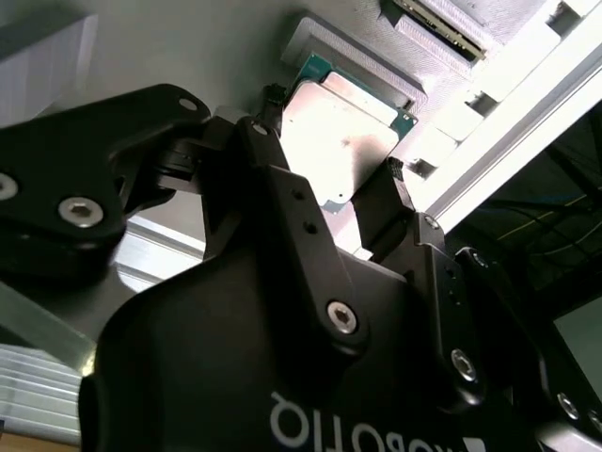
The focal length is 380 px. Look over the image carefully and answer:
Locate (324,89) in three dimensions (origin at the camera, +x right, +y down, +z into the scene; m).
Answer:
(0.009, -0.049, 0.134)

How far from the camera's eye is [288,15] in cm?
14.1

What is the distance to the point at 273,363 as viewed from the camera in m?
0.07

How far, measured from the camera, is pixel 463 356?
79 mm

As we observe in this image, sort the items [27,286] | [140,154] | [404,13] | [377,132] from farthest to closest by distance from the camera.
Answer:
1. [377,132]
2. [404,13]
3. [140,154]
4. [27,286]

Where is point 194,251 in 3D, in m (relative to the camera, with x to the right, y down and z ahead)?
(-0.063, 0.016, 0.224)

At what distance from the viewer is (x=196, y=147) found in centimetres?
10.8

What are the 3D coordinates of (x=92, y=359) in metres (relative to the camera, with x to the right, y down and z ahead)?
(-0.034, 0.022, 0.061)

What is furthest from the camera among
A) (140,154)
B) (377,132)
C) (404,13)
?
(377,132)

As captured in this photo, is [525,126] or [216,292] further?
[525,126]

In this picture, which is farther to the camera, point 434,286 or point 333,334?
point 434,286

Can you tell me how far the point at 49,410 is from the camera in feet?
1.33

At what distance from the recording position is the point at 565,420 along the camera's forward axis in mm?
83

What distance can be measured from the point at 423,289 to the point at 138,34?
141 millimetres

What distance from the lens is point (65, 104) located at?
0.15 m

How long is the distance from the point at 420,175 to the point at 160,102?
5.42 inches

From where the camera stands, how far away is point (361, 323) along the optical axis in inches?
2.80

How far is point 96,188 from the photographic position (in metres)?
0.07

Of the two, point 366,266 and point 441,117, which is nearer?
point 366,266

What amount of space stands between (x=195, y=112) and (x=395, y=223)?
80mm

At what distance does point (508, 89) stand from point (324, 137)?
0.09 metres

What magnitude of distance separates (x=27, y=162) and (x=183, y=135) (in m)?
0.04

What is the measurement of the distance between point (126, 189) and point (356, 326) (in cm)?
6.5
